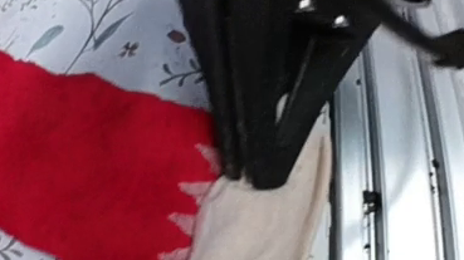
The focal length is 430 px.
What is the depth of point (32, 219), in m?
0.159
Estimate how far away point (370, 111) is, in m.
0.191
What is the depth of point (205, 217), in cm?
15.0
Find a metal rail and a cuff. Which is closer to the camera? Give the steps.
Metal rail: at (435, 207), depth ≈ 16.6 cm
Cuff: at (253, 245), depth ≈ 14.4 cm
Compare the depths: 14.4 < 16.6
Answer: cuff
